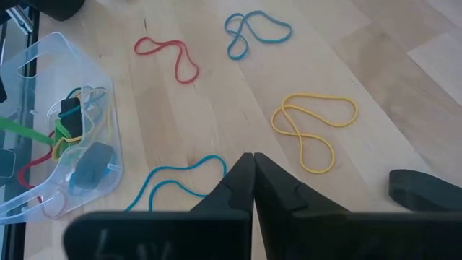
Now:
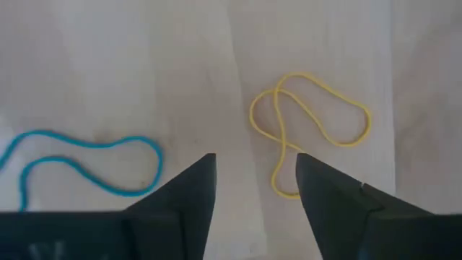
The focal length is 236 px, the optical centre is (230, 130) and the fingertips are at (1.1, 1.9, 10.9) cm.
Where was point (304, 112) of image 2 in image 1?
[306, 113]
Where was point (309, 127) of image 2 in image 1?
[313, 121]
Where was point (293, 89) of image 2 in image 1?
[294, 103]
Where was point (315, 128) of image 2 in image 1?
[318, 120]
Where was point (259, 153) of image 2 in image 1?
[284, 145]
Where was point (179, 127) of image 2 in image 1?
[232, 144]
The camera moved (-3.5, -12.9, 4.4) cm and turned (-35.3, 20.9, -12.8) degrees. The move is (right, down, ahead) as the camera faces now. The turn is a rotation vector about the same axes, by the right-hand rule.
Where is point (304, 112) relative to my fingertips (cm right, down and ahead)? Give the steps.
In image 1: (306, 113)
Lens distortion: small
Corrected for the turn = (306, 113) rotated by (35.3, -20.9, 12.8) degrees = (244, -44)
Disparity in y = -44 − 112 = -156 px
Pixels from centre = -44 − 130 = -174 px
Depth = (focal length × move down − pixels from centre × move ahead) / disparity = (236 × (-12.9) − (-174) × 4.4) / (-156) = (-3044.4 − (-765.6)) / (-156) = -2278.8 / (-156) = 14.6 cm
Right of the camera = (x − centre x) × depth / focal length = (304 − 230) × 14.6 / 236 = 4.6 cm
Down from the camera = (y − centre y) × depth / focal length = (112 − 130) × 14.6 / 236 = -1.1 cm
From the fingertips = (right, down, depth) − fingertips = (4.6, -1.1, 14.6) − (1.1, 1.9, 10.9) = (3.5, -3.0, 3.7) cm
If I closed now, would that point be between the fingertips? no
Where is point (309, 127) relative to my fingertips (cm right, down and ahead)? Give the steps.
In image 1: (313, 121)
Lens distortion: small
Corrected for the turn = (313, 121) rotated by (35.3, -20.9, 12.8) degrees = (248, -31)
Disparity in y = -31 − 127 = -158 px
Pixels from centre = -31 − 130 = -161 px
Depth = (focal length × move down − pixels from centre × move ahead) / disparity = (236 × (-12.9) − (-161) × 4.4) / (-158) = (-3044.4 − (-708.4)) / (-158) = -2336 / (-158) = 14.8 cm
Right of the camera = (x − centre x) × depth / focal length = (309 − 230) × 14.8 / 236 = 5.0 cm
Down from the camera = (y − centre y) × depth / focal length = (127 − 130) × 14.8 / 236 = -0.2 cm
From the fingertips = (right, down, depth) − fingertips = (5.0, -0.2, 14.8) − (1.1, 1.9, 10.9) = (3.9, -2.1, 3.9) cm
If I closed now, would that point be between the fingertips? no
